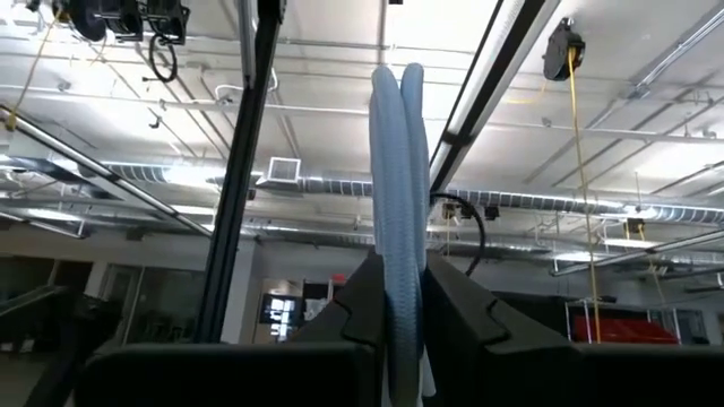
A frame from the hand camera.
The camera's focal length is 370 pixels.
Query: Distance of the blue coil at (398, 266) relative to the spot at pixel (561, 253), in cm?
Result: 530 cm
Query: How far off is the blue coil at (398, 266) from whoever took this picture, in cm?
Result: 8 cm
Query: Would you say the spot at pixel (3, 261) sits under 1000 cm away from the camera? Return a boolean.
Result: True
Query: please estimate depth for the spot at pixel (561, 253)
(in cm)
Result: 468 cm
Query: Please tell me whether the spot at pixel (153, 299) or the spot at pixel (584, 76) is farther from the camera.
Result: The spot at pixel (153, 299)
Query: Determine whether the spot at pixel (649, 213) is located at a distance greater than 680 cm from the camera. Return a boolean.
Result: False
